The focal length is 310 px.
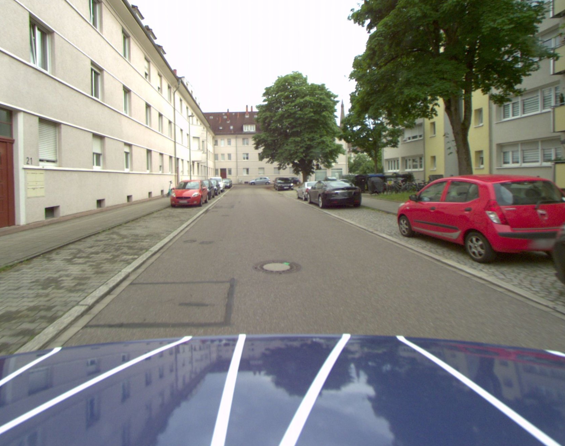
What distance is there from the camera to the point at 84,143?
423 inches

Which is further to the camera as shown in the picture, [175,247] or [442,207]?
[175,247]

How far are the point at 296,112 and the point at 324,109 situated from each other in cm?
378

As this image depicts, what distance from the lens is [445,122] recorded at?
80.7 feet

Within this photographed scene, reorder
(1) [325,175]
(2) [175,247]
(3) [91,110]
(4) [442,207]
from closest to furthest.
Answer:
(4) [442,207], (2) [175,247], (3) [91,110], (1) [325,175]

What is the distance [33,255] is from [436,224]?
8.61 m

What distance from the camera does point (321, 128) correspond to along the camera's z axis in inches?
1670

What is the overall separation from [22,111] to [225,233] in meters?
6.71

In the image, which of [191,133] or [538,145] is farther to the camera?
[191,133]

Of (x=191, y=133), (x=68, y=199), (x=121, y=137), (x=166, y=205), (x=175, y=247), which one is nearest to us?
(x=175, y=247)

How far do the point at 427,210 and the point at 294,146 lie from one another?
35887mm

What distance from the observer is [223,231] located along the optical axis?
378 inches

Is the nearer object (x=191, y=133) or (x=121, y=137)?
(x=121, y=137)

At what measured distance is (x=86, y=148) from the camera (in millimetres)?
10978

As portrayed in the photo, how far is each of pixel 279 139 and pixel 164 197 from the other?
26085mm

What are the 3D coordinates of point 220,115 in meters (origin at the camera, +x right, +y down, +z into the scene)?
(-13.47, -23.16, 63.06)

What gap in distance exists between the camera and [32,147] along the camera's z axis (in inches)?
313

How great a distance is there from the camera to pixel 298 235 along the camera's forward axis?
8.94 meters

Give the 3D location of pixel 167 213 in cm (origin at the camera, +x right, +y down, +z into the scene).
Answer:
(-559, -45, 1433)

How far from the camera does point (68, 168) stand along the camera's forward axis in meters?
10.0

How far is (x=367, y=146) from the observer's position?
28.5m

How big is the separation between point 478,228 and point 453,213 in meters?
0.66

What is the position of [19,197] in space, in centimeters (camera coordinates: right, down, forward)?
(-730, -65, 764)
